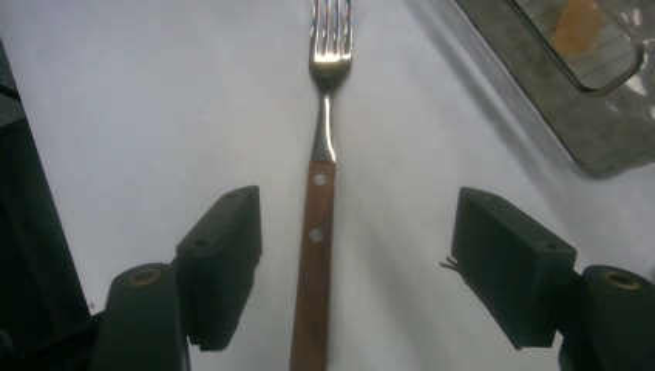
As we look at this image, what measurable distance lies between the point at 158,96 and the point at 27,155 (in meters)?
0.136

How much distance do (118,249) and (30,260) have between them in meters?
0.092

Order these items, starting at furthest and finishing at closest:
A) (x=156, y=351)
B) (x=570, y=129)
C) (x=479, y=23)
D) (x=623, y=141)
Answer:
(x=479, y=23), (x=570, y=129), (x=623, y=141), (x=156, y=351)

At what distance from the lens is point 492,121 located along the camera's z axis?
0.573 ft

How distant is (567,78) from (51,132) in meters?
0.267

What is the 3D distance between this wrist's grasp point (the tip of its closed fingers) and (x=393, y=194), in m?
0.062

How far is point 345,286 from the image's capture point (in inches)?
6.30

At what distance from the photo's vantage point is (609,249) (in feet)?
0.512

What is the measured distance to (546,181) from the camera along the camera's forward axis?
165 millimetres

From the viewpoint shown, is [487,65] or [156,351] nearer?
[156,351]

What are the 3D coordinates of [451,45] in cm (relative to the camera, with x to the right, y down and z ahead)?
(7.0, -7.8, 18.6)

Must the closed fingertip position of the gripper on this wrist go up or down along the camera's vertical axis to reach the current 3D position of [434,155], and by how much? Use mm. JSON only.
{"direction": "up", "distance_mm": 22}

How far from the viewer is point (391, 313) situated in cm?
15.6

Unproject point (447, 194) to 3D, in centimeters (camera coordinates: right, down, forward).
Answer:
(6.0, 0.4, 16.7)

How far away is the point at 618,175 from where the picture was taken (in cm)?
16.4

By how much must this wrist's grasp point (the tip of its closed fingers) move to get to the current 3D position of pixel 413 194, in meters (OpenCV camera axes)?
(0.034, -0.002, 0.056)

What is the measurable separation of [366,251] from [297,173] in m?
0.053

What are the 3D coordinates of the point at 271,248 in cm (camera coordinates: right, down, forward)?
(-2.8, 3.1, 16.7)

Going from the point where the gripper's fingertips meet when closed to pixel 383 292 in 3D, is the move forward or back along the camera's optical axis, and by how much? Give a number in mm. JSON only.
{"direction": "forward", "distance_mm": 46}

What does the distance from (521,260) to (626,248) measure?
13.2 cm

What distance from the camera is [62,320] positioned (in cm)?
18.9

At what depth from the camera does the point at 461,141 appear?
0.568 feet

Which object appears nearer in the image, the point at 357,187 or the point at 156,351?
the point at 156,351

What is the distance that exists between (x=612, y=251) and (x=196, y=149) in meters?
0.212

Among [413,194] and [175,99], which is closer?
[413,194]

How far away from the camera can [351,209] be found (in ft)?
0.553

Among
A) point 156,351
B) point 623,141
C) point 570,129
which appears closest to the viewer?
point 156,351
